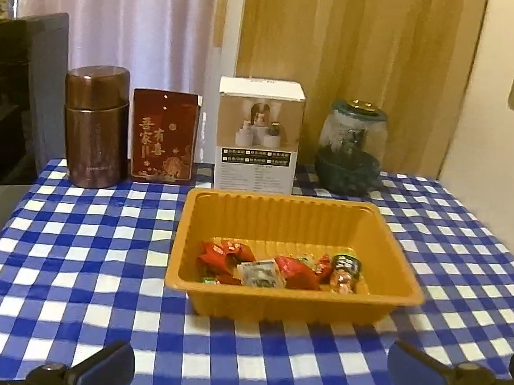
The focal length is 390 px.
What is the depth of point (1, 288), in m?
0.396
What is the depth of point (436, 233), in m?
0.653
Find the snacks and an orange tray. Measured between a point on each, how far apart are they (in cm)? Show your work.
Snacks: pixel (285, 268), depth: about 46.0 cm
Orange tray: pixel (387, 238), depth: about 49.3 cm
Difference across the image: about 14.2 cm
Depth difference = 49.3 - 46.0 = 3.3 cm
Total distance = sqrt(difference across the image^2 + depth difference^2) = sqrt(14.2^2 + 3.3^2) = 14.6 cm
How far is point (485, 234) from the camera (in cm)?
67.8
